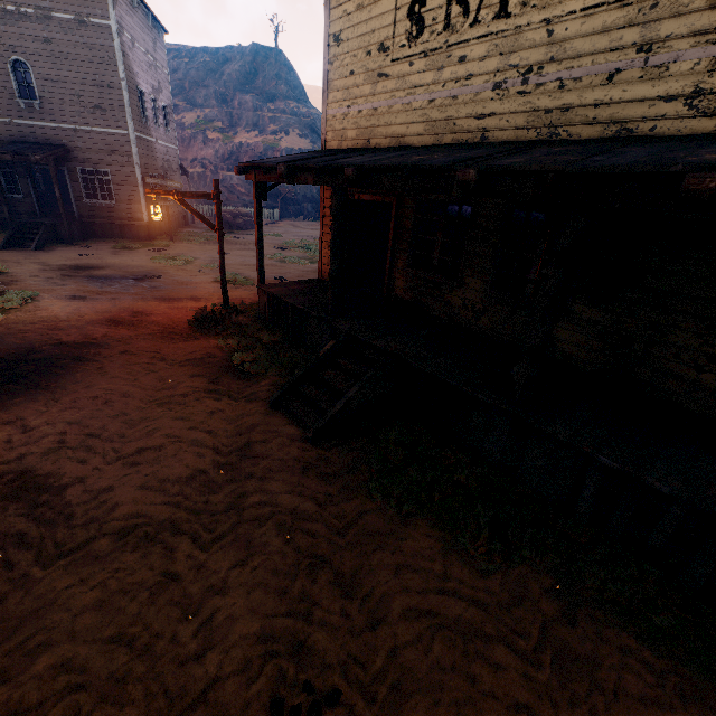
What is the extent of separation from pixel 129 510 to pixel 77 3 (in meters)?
21.7

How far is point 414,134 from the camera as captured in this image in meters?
6.95

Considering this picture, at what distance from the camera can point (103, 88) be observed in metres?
16.2

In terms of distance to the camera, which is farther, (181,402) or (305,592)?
(181,402)

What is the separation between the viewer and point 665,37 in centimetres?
414

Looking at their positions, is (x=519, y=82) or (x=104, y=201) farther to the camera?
(x=104, y=201)

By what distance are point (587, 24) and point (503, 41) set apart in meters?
1.19

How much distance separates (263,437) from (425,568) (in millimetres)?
2819

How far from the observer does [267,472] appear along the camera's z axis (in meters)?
4.65

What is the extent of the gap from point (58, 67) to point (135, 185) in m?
5.01

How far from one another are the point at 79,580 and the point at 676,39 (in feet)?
27.6

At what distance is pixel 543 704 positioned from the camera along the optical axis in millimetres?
2697

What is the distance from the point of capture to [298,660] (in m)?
2.85

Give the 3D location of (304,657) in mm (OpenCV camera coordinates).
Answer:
(-426, 2398, 2869)

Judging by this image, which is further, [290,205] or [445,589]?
[290,205]

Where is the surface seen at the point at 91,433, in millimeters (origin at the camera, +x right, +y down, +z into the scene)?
(-3808, 1078, 5109)

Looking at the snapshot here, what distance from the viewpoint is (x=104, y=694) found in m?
2.58

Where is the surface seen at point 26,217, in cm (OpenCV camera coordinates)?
(-1632, -691, 1761)

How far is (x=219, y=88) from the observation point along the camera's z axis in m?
48.8

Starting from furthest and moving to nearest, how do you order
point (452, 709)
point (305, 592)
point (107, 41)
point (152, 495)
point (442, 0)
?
point (107, 41) → point (442, 0) → point (152, 495) → point (305, 592) → point (452, 709)

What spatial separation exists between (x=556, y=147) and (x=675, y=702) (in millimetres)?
5563

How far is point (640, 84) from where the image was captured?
4391 mm

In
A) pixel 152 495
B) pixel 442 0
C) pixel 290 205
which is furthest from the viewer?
pixel 290 205
